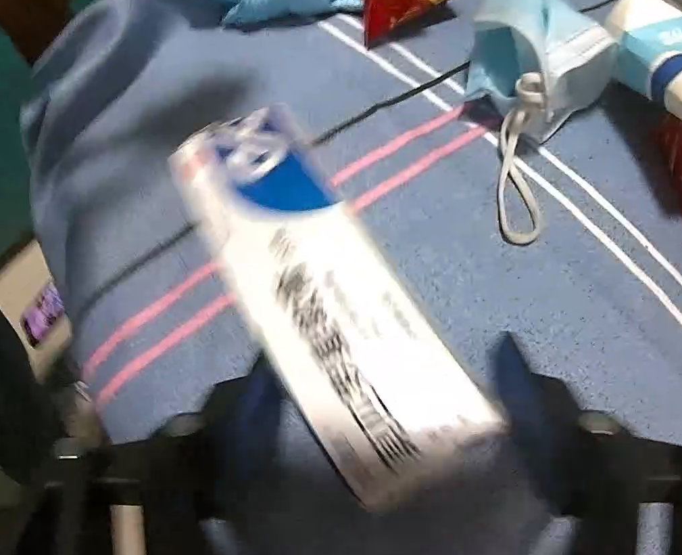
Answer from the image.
Input: please estimate depth for the point at <121, 298>
Answer in centimetres. A rough figure will do. Format: JSON
Output: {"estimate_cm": 15}
Input: please estimate depth for the point at <325, 80>
Answer in centimetres. A rough figure will do. Format: JSON
Output: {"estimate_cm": 19}
Input: please estimate depth for the point at <321, 424>
Answer in centimetres. A rough figure will do. Format: JSON
Output: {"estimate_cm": 11}
Input: please estimate depth for the point at <253, 352>
Answer in centimetres. A rough figure will do. Format: JSON
Output: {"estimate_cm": 14}
Input: please estimate depth for the point at <134, 142>
Answer in centimetres. A rough figure will do. Format: JSON
Output: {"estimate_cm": 19}
Input: please estimate depth for the point at <460, 380>
Answer in centimetres. A rough figure will do. Format: JSON
Output: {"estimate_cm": 11}
Input: If I'm looking through this camera, how far away is the point at <496, 248>? Answer in centimetres. A rough figure will do. Format: JSON
Output: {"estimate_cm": 14}
Input: Estimate how far the point at <496, 248> lies from the point at <460, 380> in the physical scene. Answer in centimetres. A rough figure will do. Format: JSON
Output: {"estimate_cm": 5}
